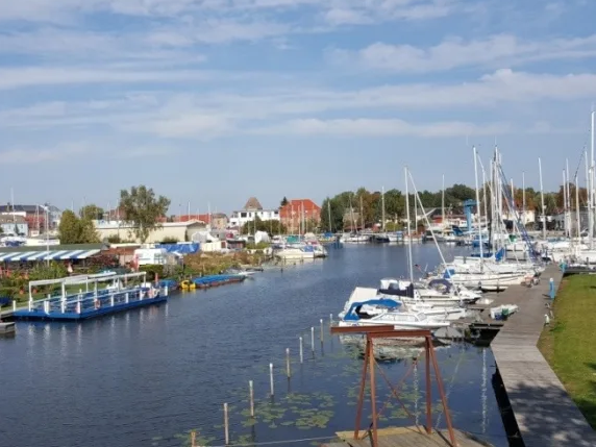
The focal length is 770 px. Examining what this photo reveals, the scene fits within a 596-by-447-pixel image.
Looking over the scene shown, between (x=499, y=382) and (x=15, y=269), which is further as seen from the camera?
(x=15, y=269)

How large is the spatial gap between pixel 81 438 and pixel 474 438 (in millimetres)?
12095

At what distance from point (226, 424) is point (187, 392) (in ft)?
26.0

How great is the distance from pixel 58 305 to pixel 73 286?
12.0 meters

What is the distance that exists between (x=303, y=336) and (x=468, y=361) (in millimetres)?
10364

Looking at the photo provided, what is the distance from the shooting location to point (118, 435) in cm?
2396

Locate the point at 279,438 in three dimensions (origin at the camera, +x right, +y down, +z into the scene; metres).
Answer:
(-0.56, 6.51, 23.20)

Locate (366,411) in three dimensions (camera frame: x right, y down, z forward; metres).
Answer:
(2.29, 6.31, 25.90)

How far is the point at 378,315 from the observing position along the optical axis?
131 ft

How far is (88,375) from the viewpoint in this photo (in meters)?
32.9

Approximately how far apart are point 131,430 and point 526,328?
60.4ft

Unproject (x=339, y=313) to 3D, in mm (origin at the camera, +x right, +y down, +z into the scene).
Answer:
(2741, 6009, 51594)

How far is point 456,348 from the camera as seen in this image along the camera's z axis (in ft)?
124

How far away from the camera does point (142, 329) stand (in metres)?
46.2

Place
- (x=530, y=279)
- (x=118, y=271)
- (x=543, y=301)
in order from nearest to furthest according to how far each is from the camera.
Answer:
(x=543, y=301) → (x=530, y=279) → (x=118, y=271)

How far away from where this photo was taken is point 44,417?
1031 inches

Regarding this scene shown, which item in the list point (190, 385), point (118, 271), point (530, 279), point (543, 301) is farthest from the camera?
point (118, 271)

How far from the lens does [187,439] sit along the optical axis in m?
23.4

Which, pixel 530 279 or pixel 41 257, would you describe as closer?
pixel 530 279

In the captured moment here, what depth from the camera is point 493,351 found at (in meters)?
29.0

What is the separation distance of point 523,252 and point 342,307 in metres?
28.1

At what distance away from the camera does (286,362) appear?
3451 cm

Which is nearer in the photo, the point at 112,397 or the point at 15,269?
the point at 112,397
